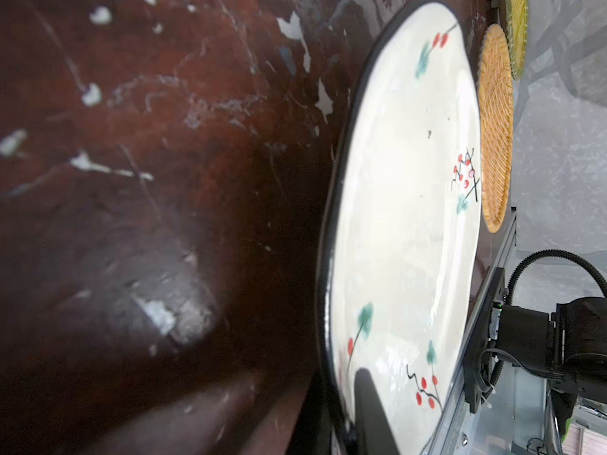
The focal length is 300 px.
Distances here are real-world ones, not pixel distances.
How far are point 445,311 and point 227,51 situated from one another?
0.18 m

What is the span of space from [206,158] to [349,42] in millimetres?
80

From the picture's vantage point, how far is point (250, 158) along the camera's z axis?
89 mm

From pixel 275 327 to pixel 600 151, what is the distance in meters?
0.64

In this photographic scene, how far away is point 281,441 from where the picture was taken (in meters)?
0.11

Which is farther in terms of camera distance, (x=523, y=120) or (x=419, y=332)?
(x=523, y=120)

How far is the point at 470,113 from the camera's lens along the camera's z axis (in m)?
0.17

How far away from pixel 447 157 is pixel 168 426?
0.17 meters

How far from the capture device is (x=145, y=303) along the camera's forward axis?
0.235ft

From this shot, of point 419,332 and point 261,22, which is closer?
point 261,22

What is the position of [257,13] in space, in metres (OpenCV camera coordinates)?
(-0.013, -0.058, 0.086)

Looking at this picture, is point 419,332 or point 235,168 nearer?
point 235,168

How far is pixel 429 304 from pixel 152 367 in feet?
0.50

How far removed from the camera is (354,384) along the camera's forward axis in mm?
85

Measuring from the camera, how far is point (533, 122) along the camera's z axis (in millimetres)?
487

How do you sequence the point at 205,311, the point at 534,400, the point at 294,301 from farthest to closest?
the point at 534,400 → the point at 294,301 → the point at 205,311

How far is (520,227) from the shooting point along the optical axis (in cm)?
56.2

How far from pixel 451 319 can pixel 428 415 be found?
0.199 feet

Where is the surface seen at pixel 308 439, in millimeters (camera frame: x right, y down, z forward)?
(2, 44, 68)

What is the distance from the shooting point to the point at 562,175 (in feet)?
1.59

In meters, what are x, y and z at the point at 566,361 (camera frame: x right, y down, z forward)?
(0.265, 0.127, 0.270)

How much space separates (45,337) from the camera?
6.1cm

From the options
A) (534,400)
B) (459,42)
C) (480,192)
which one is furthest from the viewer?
(534,400)
